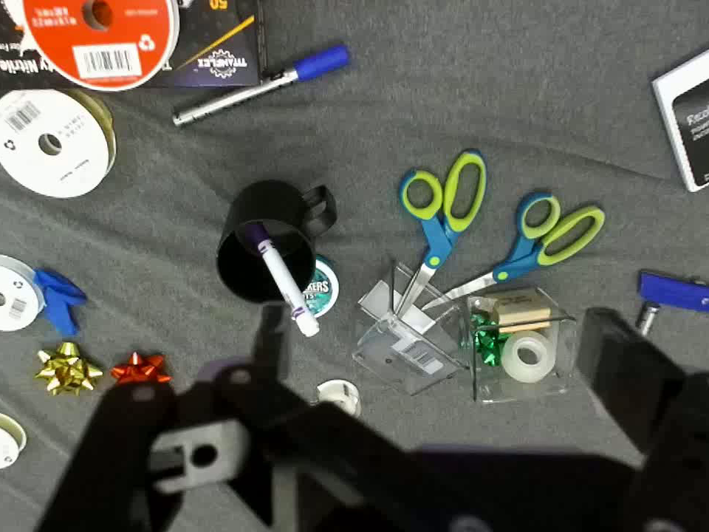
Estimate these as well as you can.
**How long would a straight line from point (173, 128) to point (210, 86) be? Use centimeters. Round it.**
6 cm

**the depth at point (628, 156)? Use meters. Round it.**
0.52 m

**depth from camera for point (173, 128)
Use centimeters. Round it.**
49 cm

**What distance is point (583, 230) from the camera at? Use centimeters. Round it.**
56 cm

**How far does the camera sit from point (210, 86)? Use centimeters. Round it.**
46 cm

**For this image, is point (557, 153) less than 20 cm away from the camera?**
no

